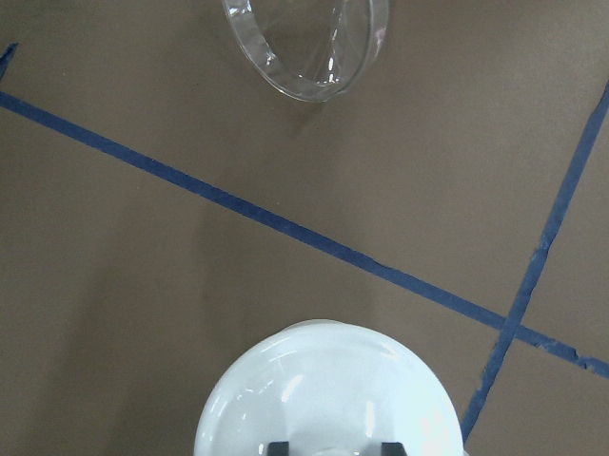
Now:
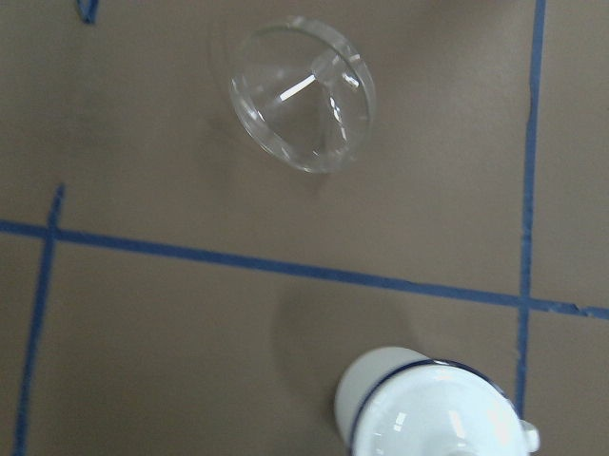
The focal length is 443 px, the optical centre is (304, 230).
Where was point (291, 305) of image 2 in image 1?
[227, 247]
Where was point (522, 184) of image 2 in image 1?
[558, 183]
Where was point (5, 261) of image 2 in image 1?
out of view
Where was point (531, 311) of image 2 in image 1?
[515, 340]
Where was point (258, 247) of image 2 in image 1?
[208, 170]
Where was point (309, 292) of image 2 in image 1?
[252, 238]
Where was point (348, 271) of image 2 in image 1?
[305, 227]
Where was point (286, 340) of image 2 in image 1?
[211, 285]
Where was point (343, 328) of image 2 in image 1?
[279, 291]
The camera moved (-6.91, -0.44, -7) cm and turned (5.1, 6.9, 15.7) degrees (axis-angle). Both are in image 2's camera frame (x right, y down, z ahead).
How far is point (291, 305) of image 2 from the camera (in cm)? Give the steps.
Same point in image 1: (227, 247)
Lens distortion: small
Without the rotation = (227, 247) rotated by (-5.1, -6.9, -15.7) degrees = (184, 316)
Parallax in x = 184 − 291 = -107 px
Pixels from centre = 184 − 304 = -120 px
Depth = (focal length × move right − pixels from centre × move ahead) / parallax = (443 × (-6.91) − (-120) × (-7)) / (-107) = (-3061.13 − 840) / (-107) = -3901.13 / (-107) = 36.5 cm
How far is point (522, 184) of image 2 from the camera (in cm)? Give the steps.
Same point in image 1: (558, 183)
Lens distortion: small
Without the rotation = (558, 183) rotated by (-5.1, -6.9, -15.7) degrees = (475, 168)
Parallax in x = 475 − 522 = -47 px
Pixels from centre = 475 − 304 = 171 px
Depth = (focal length × move right − pixels from centre × move ahead) / parallax = (443 × (-6.91) − 171 × (-7)) / (-47) = (-3061.13 − (-1197)) / (-47) = -1864.13 / (-47) = 39.7 cm
